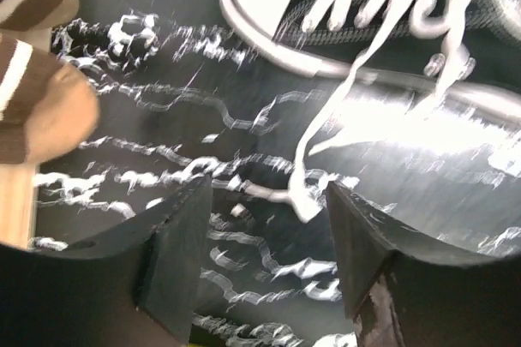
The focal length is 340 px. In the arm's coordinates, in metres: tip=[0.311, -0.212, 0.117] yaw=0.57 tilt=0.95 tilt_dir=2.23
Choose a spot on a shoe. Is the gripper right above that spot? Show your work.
Shoe: pixel (48, 98)
Going straight down, the gripper lands at: (289, 181)
Offset right in the image ≈ -0.135 m
Offset up in the image ≈ 0.047 m
Image right, in the arm's axes = (cos(yaw), sin(yaw)) = (cos(0.57), sin(0.57)) = (0.842, 0.540)
Image up, in the arm's axes = (-sin(yaw), cos(yaw)) = (-0.540, 0.842)
Move = offset right * image right + offset up * image up = -0.135 * (0.842, 0.540) + 0.047 * (-0.540, 0.842) = (-0.139, -0.033) m
Goal = tip + move = (0.311, -0.212) + (-0.139, -0.033) = (0.172, -0.245) m
Distance to move = sqrt((-0.139)^2 + (-0.033)^2) = 0.143 m
Lined up (within 0.02 m)? 0.143 >= 0.02, so no
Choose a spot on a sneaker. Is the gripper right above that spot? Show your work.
Sneaker: pixel (368, 8)
Going straight down, the gripper lands at: (289, 181)
Offset right in the image ≈ 0.050 m
Offset up in the image ≈ 0.104 m
Image right, in the arm's axes = (cos(yaw), sin(yaw)) = (cos(0.57), sin(0.57)) = (0.842, 0.540)
Image up, in the arm's axes = (-sin(yaw), cos(yaw)) = (-0.540, 0.842)
Move = offset right * image right + offset up * image up = 0.050 * (0.842, 0.540) + 0.104 * (-0.540, 0.842) = (-0.014, 0.115) m
Goal = tip + move = (0.311, -0.212) + (-0.014, 0.115) = (0.297, -0.097) m
Distance to move = sqrt((-0.014)^2 + 0.115^2) = 0.116 m
Lined up (within 0.02 m)? 0.116 >= 0.02, so no
